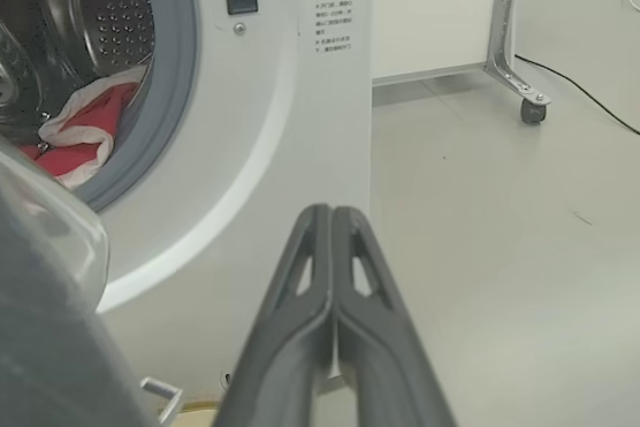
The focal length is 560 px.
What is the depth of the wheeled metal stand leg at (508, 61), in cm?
114.0
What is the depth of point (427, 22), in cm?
107.6
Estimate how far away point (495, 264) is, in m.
0.78
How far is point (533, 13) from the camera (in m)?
1.59
